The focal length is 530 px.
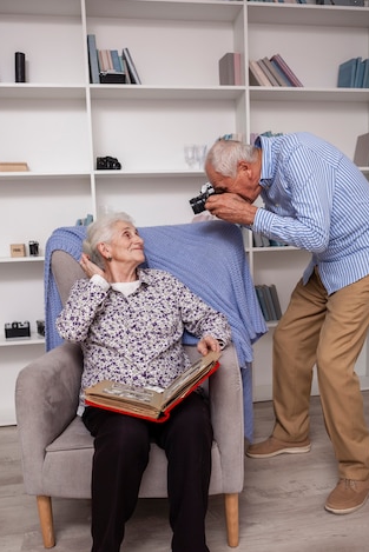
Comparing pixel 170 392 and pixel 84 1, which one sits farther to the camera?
pixel 84 1

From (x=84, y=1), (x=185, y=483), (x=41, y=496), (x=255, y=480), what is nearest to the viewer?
(x=185, y=483)

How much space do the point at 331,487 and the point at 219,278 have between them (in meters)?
0.92

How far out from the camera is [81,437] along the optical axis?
1.58 meters

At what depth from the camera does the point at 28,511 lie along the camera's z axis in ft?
6.28

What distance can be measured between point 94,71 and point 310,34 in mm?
1351

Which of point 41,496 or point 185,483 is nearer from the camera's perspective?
point 185,483

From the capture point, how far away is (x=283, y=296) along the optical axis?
3.30 meters

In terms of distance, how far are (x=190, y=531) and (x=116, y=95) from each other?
2.34 m

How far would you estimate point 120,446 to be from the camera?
1360mm

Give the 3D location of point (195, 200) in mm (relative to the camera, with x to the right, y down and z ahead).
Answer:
(43, -298, 2098)

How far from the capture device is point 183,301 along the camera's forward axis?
1812 mm

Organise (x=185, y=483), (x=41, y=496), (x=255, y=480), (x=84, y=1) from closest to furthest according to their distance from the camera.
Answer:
(x=185, y=483) → (x=41, y=496) → (x=255, y=480) → (x=84, y=1)

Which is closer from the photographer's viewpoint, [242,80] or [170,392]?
[170,392]

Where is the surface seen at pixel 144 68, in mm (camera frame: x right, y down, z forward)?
(-227, -1179, 3041)

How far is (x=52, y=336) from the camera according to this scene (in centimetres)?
200

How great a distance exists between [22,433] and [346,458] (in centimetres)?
114

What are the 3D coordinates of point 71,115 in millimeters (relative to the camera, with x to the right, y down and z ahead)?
(-632, -894, 2984)

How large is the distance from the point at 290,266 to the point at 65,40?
183cm

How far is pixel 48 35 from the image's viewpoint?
293 cm

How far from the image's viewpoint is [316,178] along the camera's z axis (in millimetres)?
1736

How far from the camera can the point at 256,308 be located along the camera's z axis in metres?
2.07

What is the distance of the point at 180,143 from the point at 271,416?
1.64 metres
